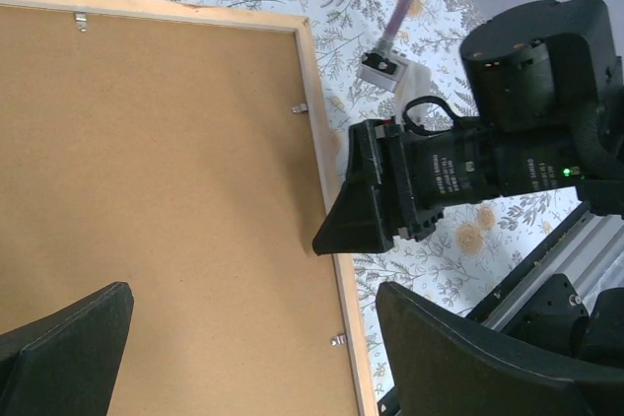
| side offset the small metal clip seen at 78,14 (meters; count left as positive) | 0.16 |
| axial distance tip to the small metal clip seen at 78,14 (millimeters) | 312 |
